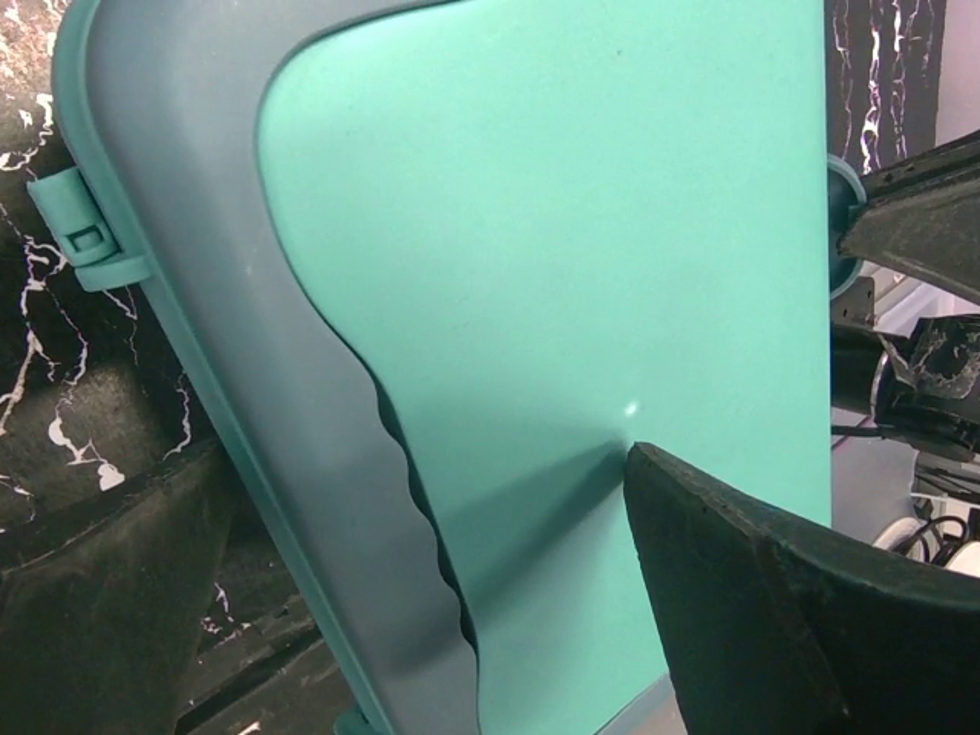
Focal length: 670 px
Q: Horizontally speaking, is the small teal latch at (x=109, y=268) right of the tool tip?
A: no
